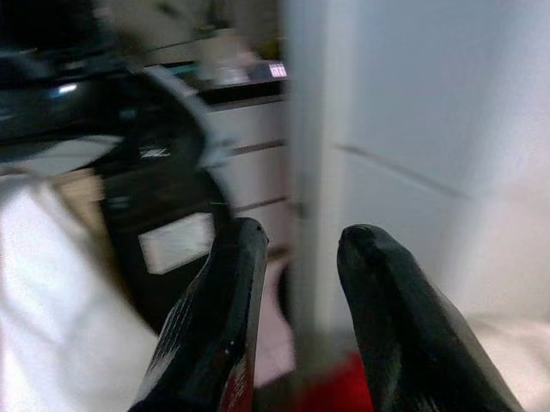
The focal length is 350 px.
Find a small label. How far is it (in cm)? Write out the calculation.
Position in the image: (173, 245)
Endpoints: (144, 257), (213, 230)
Apparent size = sqrt((213 - 144)**2 + (257 - 230)**2) = 74 px
Real size ~ 7.8 cm
Depth = focal length * real size / apparent size = 350 * 7.8 / 74 = 36.9 cm
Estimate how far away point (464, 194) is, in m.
0.210
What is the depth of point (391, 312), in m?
0.065
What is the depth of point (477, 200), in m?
0.214
